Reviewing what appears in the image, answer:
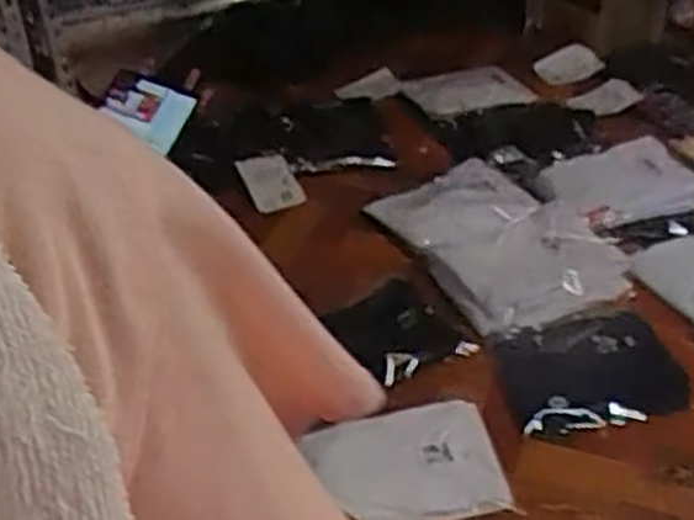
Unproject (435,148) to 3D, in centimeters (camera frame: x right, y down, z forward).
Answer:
(20.9, -26.2, 220.0)

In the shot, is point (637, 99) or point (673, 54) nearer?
point (637, 99)

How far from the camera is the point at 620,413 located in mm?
1450

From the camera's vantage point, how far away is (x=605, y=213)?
1.843 m

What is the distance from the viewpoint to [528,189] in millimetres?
1961

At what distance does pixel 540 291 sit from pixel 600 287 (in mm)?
115

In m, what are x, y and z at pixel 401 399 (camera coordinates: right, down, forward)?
(0.088, 0.226, 1.512)

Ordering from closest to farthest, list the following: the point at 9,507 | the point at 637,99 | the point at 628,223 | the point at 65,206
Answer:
the point at 9,507 < the point at 65,206 < the point at 628,223 < the point at 637,99

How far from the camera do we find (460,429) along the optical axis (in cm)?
139.3

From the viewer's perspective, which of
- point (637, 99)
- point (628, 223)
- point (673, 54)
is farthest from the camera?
point (673, 54)

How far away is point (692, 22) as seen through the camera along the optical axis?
262.6 centimetres

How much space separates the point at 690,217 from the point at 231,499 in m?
1.758

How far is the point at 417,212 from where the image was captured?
187.5 centimetres

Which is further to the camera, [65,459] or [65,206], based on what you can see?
[65,206]

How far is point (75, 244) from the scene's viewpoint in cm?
19.1

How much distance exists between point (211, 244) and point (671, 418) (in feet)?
4.398

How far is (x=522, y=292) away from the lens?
5.361 feet

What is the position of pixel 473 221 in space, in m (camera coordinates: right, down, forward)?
(0.255, -0.078, 1.874)

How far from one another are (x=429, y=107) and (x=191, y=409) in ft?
7.083

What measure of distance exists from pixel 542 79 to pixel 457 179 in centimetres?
76.8

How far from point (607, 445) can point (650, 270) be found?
451 mm

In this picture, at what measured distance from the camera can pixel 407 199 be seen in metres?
1.991

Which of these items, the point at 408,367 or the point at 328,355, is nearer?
the point at 328,355
